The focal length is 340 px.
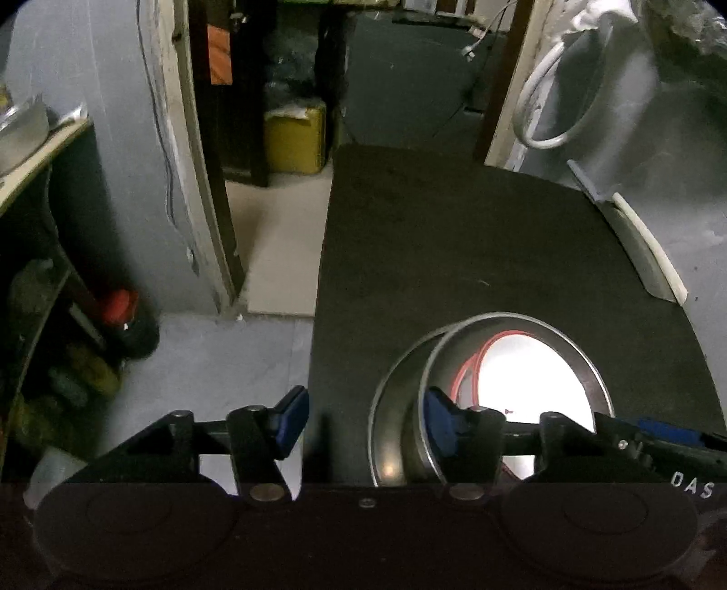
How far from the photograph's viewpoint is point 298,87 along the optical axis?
1239 mm

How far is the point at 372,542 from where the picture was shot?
45mm

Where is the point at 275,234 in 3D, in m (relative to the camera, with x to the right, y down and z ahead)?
(-0.392, -0.315, 1.354)

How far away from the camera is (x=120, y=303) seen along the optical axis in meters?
0.83

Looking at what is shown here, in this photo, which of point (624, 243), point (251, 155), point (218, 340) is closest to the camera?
point (624, 243)

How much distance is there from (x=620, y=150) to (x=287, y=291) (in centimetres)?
108.4

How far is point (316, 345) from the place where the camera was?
23.3 cm

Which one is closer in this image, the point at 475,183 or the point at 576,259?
the point at 576,259

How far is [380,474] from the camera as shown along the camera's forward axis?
0.16 metres

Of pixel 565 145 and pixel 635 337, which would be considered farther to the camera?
pixel 565 145

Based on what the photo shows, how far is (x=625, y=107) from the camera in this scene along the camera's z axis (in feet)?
1.29

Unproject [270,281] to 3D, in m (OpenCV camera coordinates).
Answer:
(-0.364, -0.107, 1.210)

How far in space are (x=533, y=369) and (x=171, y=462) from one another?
0.18 metres

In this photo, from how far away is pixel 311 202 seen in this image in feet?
4.93

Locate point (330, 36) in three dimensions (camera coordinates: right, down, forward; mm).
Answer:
(-175, -1225, 1140)

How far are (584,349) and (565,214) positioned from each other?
219 mm

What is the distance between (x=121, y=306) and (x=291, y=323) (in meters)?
0.57

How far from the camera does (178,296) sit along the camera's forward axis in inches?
39.83

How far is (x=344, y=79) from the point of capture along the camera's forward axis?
884 mm

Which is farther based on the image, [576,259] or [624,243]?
[624,243]

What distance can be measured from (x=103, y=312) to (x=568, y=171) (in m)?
1.31

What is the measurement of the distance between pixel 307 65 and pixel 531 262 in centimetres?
144.7

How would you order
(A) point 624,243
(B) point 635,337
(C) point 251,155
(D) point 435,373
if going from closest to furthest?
1. (D) point 435,373
2. (B) point 635,337
3. (A) point 624,243
4. (C) point 251,155
